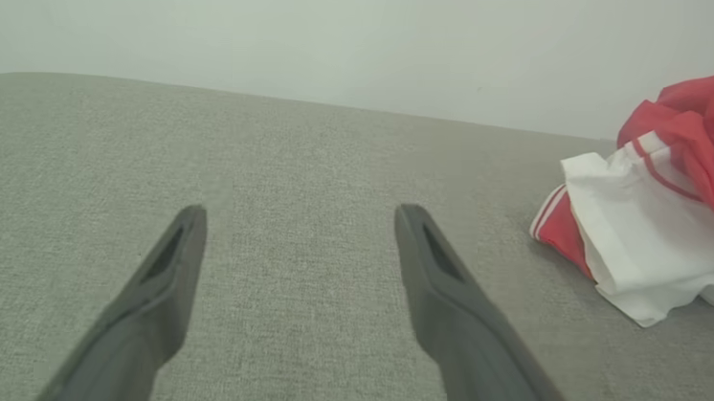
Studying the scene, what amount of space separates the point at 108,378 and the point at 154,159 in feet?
0.92

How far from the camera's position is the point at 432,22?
626 millimetres

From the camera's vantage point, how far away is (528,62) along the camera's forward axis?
669 millimetres

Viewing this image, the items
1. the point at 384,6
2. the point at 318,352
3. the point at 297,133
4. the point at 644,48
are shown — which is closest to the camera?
the point at 318,352

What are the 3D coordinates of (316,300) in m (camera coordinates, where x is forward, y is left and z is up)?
(0.237, 0.021, -0.051)

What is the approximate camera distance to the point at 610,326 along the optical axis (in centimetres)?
26.8

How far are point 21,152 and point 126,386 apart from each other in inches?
12.35

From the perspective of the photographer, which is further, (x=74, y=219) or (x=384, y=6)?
(x=384, y=6)

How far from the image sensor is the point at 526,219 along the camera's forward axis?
339mm

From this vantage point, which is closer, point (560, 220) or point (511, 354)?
point (511, 354)

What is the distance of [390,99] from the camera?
67.0 centimetres

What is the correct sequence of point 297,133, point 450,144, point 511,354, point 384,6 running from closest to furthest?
point 511,354, point 297,133, point 450,144, point 384,6

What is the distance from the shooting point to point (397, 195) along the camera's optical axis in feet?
1.09

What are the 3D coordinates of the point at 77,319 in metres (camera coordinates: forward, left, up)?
(0.200, 0.130, -0.056)

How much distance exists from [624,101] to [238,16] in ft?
1.82

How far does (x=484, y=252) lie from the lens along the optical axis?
29.6cm

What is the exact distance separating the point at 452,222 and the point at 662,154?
0.12 m

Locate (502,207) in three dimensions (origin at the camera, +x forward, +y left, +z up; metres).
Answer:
(0.346, -0.102, -0.005)

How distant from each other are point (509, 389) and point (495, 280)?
217 mm

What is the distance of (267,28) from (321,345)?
492mm

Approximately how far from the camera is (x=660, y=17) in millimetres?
660

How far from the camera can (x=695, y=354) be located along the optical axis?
26.6cm

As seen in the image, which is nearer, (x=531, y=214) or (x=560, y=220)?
(x=560, y=220)
